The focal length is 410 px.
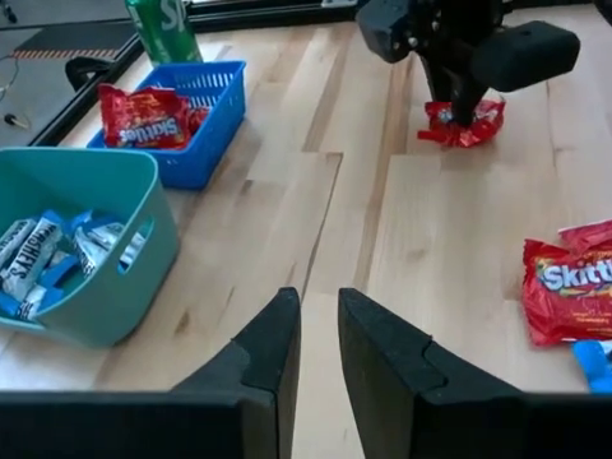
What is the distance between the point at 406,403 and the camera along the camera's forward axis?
0.063 meters

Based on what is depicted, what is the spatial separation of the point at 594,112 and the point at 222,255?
0.350 meters

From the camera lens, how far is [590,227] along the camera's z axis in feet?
0.972

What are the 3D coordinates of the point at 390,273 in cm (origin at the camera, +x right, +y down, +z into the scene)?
(6.1, 3.2, 30.2)

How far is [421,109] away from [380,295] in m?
0.222

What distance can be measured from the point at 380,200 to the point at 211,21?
0.453m

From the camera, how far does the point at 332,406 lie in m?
0.246

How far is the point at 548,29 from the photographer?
0.288m

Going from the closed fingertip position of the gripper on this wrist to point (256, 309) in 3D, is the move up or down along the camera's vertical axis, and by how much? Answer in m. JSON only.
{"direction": "down", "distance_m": 0.038}

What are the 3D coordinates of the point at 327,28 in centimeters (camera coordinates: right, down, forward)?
(2.8, -27.7, 57.3)

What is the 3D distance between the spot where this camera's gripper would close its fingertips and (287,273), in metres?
0.207

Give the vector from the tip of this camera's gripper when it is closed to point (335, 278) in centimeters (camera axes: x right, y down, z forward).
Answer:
(1.8, 1.6, 19.5)

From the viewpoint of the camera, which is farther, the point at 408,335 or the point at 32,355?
the point at 32,355

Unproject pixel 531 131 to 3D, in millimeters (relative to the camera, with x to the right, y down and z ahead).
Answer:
(198, -86, 376)

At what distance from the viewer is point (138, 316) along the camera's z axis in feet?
0.966

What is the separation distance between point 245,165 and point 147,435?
0.386 m

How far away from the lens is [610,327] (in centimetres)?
24.4

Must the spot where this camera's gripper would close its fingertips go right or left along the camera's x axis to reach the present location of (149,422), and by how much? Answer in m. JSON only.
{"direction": "left", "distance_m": 0.017}

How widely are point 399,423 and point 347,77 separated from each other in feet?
1.534

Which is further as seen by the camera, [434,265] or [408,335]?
[434,265]

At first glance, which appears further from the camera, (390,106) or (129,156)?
(390,106)

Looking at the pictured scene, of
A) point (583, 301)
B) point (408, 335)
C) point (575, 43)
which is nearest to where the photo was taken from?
point (408, 335)

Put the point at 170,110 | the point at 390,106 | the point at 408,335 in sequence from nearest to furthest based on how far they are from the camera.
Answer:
the point at 408,335
the point at 170,110
the point at 390,106

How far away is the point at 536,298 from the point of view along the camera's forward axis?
258mm

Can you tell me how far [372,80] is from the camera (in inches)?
18.52

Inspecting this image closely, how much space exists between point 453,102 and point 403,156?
0.060 meters

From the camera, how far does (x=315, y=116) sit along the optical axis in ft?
1.451
